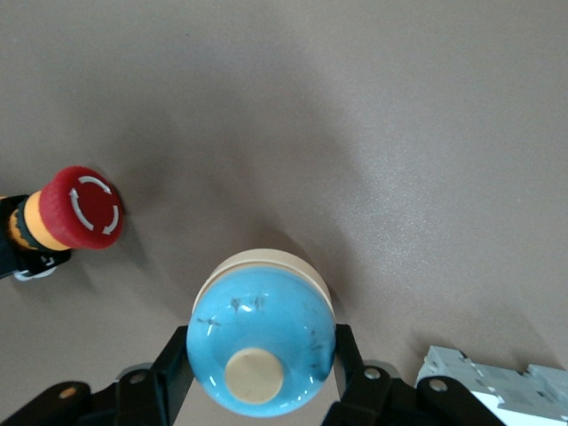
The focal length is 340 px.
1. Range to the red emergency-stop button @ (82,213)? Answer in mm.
About 141 mm from the camera.
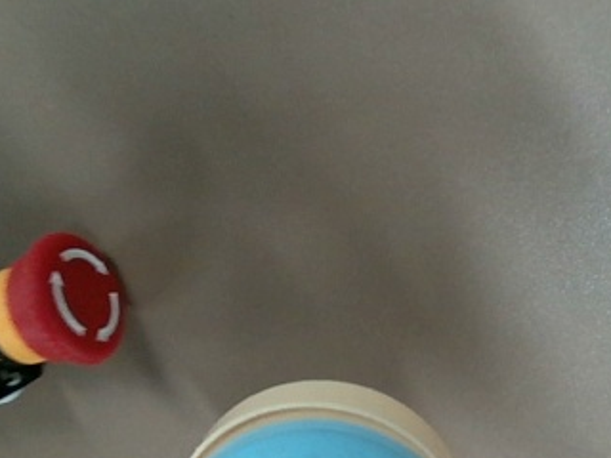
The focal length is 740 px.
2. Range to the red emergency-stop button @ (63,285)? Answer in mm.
About 197 mm from the camera.
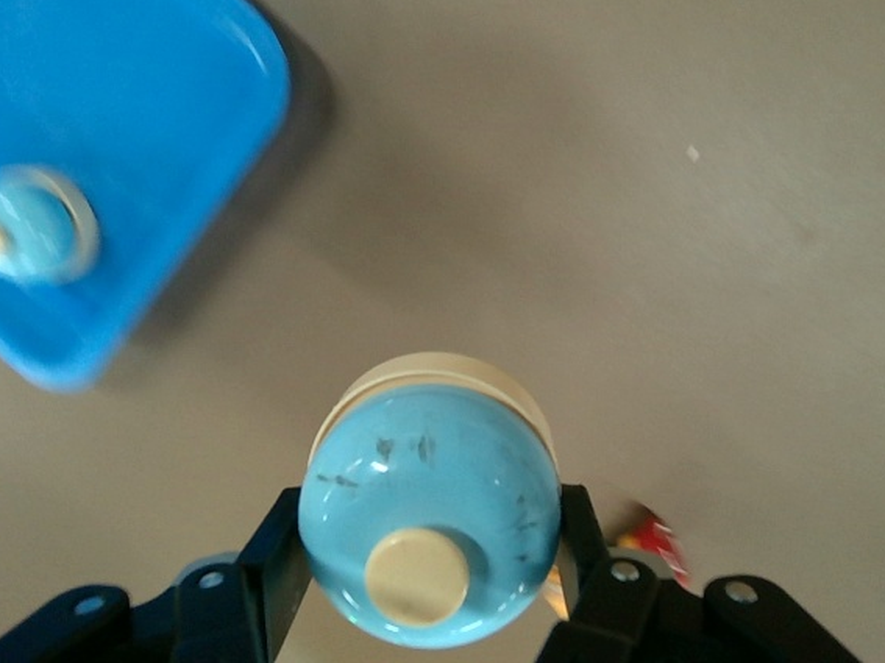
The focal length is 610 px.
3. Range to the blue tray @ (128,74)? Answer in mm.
About 326 mm from the camera.
